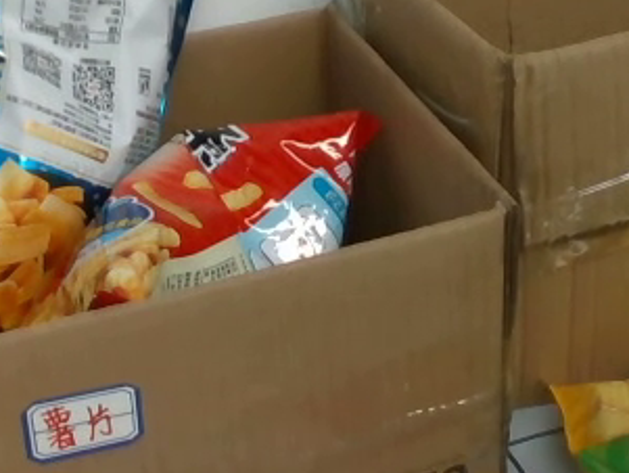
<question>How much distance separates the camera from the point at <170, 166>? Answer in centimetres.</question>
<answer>About 54.3 centimetres.</answer>
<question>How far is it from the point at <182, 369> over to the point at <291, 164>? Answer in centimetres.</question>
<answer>Straight line: 15.0 centimetres.</answer>
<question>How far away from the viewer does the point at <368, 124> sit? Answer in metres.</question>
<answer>Around 0.572 metres.</answer>
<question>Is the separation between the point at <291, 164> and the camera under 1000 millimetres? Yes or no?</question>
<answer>yes</answer>
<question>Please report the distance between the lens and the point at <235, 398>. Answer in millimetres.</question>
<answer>The depth is 449 millimetres.</answer>
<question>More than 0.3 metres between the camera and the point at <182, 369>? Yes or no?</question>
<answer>yes</answer>
